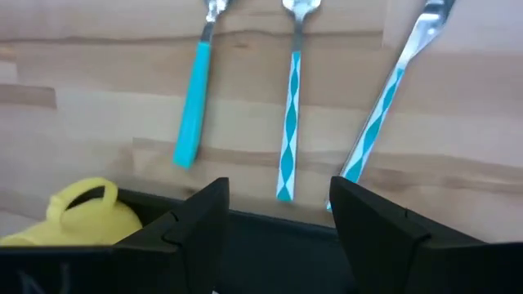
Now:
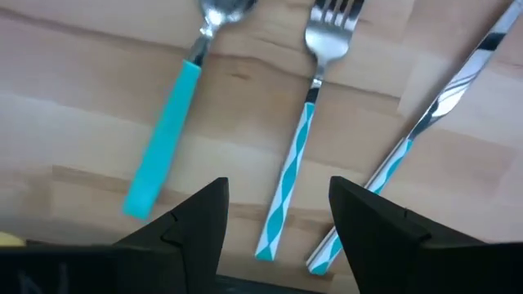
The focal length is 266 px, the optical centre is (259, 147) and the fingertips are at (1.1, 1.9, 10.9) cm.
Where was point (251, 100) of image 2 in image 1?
[252, 63]
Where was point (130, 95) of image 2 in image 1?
[171, 78]
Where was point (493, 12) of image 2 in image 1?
out of view
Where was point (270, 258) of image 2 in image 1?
[289, 198]
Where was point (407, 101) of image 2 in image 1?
[390, 32]
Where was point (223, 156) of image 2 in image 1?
[239, 113]
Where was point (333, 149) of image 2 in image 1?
[326, 92]
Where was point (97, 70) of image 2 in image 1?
[150, 64]
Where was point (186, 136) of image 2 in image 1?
[212, 100]
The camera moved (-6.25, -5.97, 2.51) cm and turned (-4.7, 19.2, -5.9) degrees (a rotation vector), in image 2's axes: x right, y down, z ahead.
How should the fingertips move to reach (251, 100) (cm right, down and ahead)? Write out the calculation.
Same point in image 1: (252, 63)
Lens distortion: small
Corrected for the turn = (252, 63) rotated by (4.7, -19.2, 5.9) degrees = (168, 27)
Disparity in x = 168 - 251 = -83 px
Pixels from centre = 168 - 259 = -91 px
Depth = (focal length × move right - pixels from centre × move ahead) / disparity = (266 × (-6.25) - (-91) × 2.51) / (-83) = (-1662.5 - (-228.41)) / (-83) = -1434.09 / (-83) = 17.3 cm
Right of the camera = (x - centre x) × depth / focal length = (251 - 259) × 17.3 / 266 = -0.5 cm
Down from the camera = (y - centre y) × depth / focal length = (100 - 147) × 17.3 / 266 = -3.1 cm
Offset = (right, down, depth) - fingertips = (-0.5, -3.1, 17.3) - (1.1, 1.9, 10.9) = (-1.6, -5.0, 6.4) cm
Is that point where the fingertips would close? no
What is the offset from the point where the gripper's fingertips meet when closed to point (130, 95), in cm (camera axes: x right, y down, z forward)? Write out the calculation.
Same point in image 1: (171, 78)
Lens distortion: small
Corrected for the turn = (171, 78) rotated by (4.7, -19.2, 5.9) degrees = (62, 22)
Disparity in y = 22 - 95 = -73 px
Pixels from centre = 22 - 147 = -125 px
Depth = (focal length × move down - pixels from centre × move ahead) / disparity = (266 × (-5.97) - (-125) × 2.51) / (-73) = (-1588.02 - (-313.75)) / (-73) = -1274.27 / (-73) = 17.5 cm
Right of the camera = (x - centre x) × depth / focal length = (130 - 259) × 17.5 / 266 = -8.5 cm
Down from the camera = (y - centre y) × depth / focal length = (95 - 147) × 17.5 / 266 = -3.4 cm
Offset = (right, down, depth) - fingertips = (-8.5, -3.4, 17.5) - (1.1, 1.9, 10.9) = (-9.6, -5.3, 6.6) cm
Is that point where the fingertips would close? no
